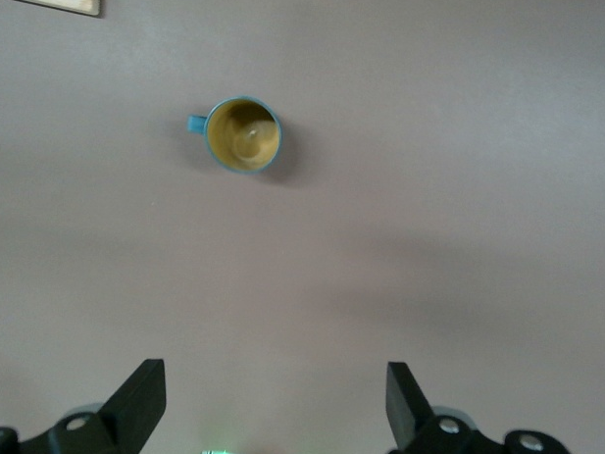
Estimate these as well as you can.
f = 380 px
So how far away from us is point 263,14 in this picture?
Roughly 47.1 centimeters

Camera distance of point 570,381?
Roughly 61.0 centimeters

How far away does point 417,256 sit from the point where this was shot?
Roughly 55.3 centimeters

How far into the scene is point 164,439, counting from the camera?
Roughly 63.0 centimeters

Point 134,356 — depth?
Roughly 59.0 centimeters

